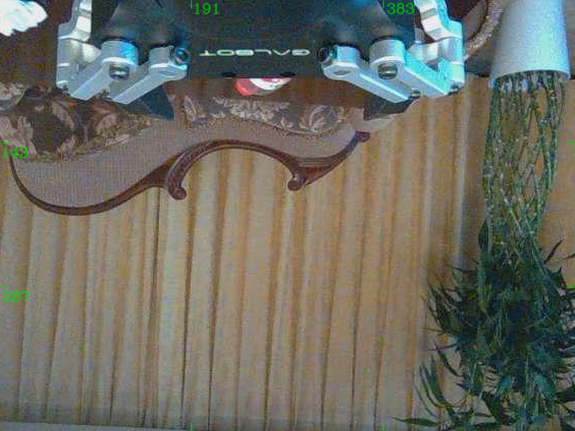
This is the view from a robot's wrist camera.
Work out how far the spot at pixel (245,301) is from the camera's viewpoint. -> 2.46 m
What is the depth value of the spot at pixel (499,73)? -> 1.81 m
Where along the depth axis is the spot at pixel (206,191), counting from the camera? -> 2.42 m
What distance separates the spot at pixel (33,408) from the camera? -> 2.46 m
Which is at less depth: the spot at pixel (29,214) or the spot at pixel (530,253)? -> the spot at pixel (530,253)
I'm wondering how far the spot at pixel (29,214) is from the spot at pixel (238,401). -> 1.71 m
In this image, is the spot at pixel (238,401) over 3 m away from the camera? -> no
